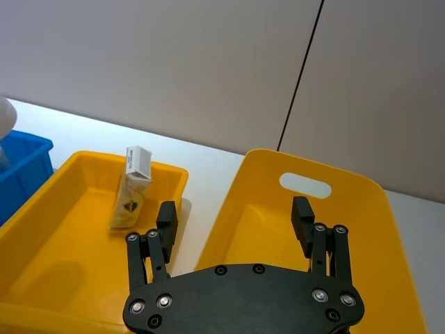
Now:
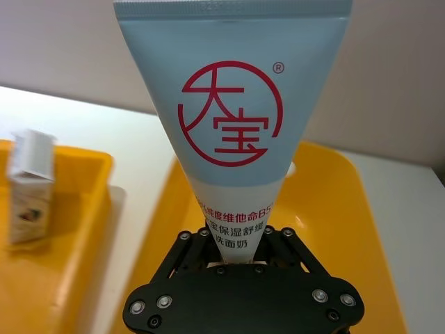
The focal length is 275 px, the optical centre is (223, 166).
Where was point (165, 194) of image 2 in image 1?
[230, 195]
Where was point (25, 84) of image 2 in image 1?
[121, 120]
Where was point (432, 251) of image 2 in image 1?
out of view
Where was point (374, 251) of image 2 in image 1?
[398, 255]
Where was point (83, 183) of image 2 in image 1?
[162, 192]
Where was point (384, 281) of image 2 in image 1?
[405, 276]
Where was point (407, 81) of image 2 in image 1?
[435, 125]
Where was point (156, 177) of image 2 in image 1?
[215, 194]
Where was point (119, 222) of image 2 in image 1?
[186, 225]
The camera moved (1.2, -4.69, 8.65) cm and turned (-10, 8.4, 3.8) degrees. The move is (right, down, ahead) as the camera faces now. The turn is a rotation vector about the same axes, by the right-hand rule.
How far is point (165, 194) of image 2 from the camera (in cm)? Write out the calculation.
Match in image 1: (230, 195)
Lens distortion: small
Corrected for the turn = (230, 195) rotated by (10, -8.4, -3.8) degrees = (190, 148)
Shift in y = 148 - 194 = -46 px
Pixels from centre = 148 - 166 = -18 px
Depth = (focal length * move down - pixels from centre * move ahead) / shift = (275 * (-4.69) - (-18) * 8.65) / (-46) = (-1289.75 - (-155.7)) / (-46) = -1134.05 / (-46) = 24.7 cm
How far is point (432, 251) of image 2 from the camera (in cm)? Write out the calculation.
Match in image 1: out of view, so can't triangulate
Depth: about 42.9 cm
